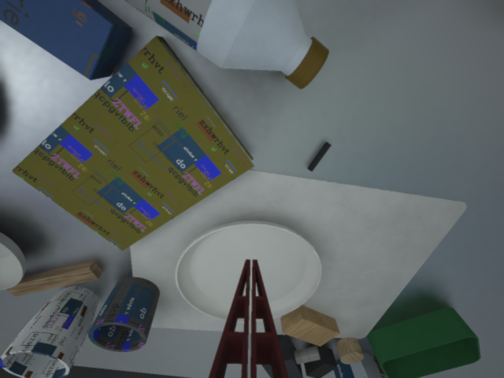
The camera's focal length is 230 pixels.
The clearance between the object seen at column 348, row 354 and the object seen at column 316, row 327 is 5.5cm.
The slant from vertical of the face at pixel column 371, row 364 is 0°.
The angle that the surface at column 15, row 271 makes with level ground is 38°.
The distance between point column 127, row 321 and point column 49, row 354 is 8.0cm.
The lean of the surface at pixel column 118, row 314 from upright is 1°.
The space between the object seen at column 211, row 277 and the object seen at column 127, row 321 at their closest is 3.8cm.
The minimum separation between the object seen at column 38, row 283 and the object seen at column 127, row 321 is 2.3cm.
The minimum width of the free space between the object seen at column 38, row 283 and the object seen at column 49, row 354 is 1.1cm.
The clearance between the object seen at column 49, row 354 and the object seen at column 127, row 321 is 1.7cm.
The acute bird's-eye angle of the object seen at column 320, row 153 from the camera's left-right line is 62°.
